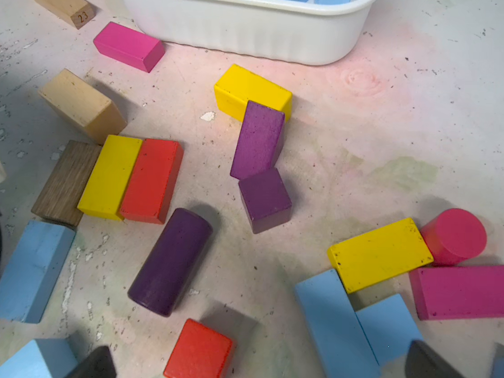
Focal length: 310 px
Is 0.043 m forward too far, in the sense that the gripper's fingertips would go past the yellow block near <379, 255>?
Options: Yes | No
No
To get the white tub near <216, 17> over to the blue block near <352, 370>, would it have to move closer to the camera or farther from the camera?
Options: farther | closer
closer
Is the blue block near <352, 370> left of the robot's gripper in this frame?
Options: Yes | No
No
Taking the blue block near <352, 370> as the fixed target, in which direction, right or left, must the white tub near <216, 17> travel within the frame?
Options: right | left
right
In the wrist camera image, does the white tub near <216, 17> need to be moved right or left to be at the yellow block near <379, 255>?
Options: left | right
right
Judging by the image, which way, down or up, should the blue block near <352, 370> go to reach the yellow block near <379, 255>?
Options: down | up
up
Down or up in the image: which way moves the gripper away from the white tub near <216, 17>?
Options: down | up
down
